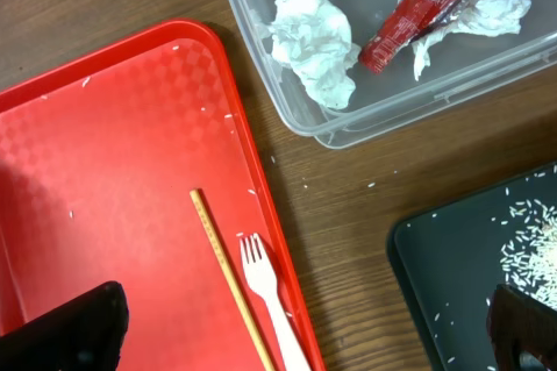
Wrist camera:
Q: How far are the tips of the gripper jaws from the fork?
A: 9.7 inches
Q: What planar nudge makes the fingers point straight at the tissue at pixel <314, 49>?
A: Right 0.2 inches / up 1.1 inches
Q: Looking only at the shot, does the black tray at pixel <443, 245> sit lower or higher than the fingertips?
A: Higher
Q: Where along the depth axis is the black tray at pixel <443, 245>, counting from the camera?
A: 12.4 inches
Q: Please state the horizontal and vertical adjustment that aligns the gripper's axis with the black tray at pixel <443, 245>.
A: Right 4.4 inches / down 4.8 inches
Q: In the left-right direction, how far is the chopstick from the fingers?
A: Left 4.1 inches
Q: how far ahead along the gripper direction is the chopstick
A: 9.1 inches
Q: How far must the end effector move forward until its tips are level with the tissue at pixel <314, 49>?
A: 9.2 inches
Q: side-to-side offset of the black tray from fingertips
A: Right 4.4 inches
